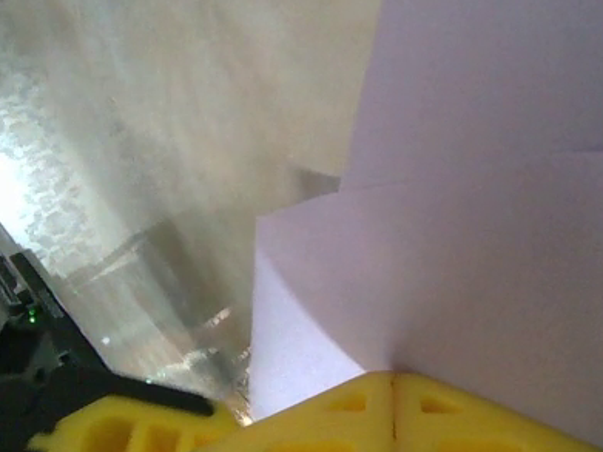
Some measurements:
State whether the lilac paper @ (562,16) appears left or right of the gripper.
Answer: Looks like right.
